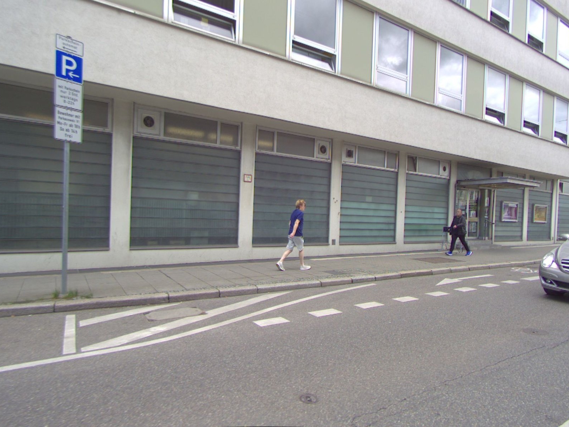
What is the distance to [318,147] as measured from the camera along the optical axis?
38.0 ft

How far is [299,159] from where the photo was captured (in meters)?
11.1

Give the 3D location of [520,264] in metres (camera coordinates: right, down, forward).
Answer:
(7.62, 1.59, 11.72)

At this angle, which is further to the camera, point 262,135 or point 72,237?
point 262,135

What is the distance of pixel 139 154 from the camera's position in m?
8.40

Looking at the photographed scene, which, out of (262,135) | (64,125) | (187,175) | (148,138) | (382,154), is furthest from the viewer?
(382,154)

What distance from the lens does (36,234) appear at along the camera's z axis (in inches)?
286

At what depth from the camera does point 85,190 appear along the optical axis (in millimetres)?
7790

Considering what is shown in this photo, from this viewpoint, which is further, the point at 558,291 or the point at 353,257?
the point at 353,257

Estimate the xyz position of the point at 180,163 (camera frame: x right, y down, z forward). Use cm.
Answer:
(-270, -124, 901)

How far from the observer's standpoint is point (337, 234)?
12.2 meters

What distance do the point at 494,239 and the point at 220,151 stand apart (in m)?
15.1

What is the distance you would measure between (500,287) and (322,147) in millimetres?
6337

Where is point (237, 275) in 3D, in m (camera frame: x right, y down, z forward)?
(-1.02, 1.27, 7.44)

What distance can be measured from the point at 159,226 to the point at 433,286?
6.60 meters

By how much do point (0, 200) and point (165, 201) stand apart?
11.2 ft

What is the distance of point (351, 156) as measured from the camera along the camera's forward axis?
40.5ft

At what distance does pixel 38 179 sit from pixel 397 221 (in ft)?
38.3

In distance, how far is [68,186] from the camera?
24.8 feet

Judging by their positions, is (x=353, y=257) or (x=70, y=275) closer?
(x=70, y=275)

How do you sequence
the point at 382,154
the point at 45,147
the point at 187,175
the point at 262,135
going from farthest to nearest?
the point at 382,154 > the point at 262,135 > the point at 187,175 > the point at 45,147

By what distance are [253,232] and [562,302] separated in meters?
7.13

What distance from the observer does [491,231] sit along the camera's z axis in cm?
1780
